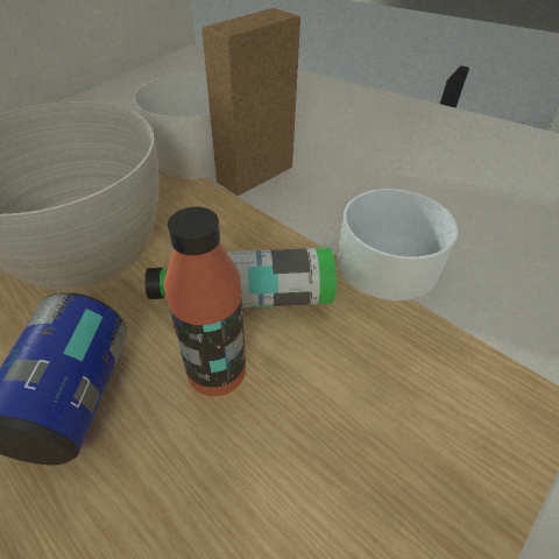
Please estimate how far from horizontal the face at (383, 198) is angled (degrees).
90°

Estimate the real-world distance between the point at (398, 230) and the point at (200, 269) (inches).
12.0 inches

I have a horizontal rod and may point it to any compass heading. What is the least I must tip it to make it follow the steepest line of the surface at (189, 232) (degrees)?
1°

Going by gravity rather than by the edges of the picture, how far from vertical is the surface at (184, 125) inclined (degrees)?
0°

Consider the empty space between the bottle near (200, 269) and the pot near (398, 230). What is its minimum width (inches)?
5.5 inches

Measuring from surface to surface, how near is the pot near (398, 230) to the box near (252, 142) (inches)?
5.9 inches

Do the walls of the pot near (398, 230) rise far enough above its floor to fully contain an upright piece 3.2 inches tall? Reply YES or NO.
NO

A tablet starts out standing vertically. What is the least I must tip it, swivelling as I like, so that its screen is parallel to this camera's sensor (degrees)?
47°

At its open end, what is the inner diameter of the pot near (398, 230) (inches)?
4.1 inches

